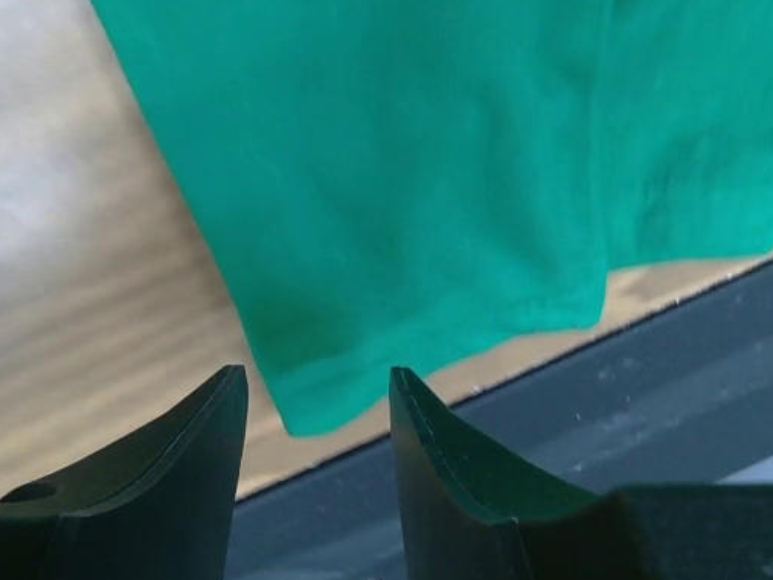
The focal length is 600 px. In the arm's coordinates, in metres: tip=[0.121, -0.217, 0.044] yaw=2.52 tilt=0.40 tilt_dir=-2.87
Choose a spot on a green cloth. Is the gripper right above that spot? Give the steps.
Green cloth: pixel (420, 130)
Where the gripper would land: (291, 313)
Error right in the picture ≈ 0.037 m
Error up in the picture ≈ 0.051 m
Picture right, in the arm's axes = (cos(yaw), sin(yaw)) = (cos(2.52), sin(2.52)) = (-0.813, 0.582)
Picture up, in the arm's axes = (-sin(yaw), cos(yaw)) = (-0.582, -0.813)
Move = error right * picture right + error up * picture up = 0.037 * (-0.813, 0.582) + 0.051 * (-0.582, -0.813) = (-0.060, -0.020) m
Goal = tip + move = (0.121, -0.217) + (-0.060, -0.020) = (0.061, -0.237) m
Length of the move = sqrt((-0.060)^2 + (-0.020)^2) = 0.063 m
Lined up (within 0.02 m)? 0.063 >= 0.02, so no
